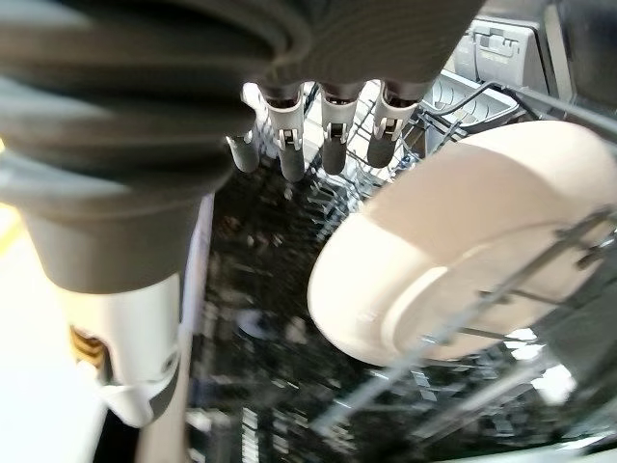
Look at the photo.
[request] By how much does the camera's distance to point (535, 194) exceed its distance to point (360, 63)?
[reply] 2.5 in
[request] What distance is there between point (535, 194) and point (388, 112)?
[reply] 3.1 in
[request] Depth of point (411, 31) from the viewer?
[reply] 2.5 in
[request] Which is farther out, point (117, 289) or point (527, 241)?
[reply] Point (527, 241)
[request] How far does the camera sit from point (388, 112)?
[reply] 4.4 in
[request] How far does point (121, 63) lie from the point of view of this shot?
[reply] 1.6 in
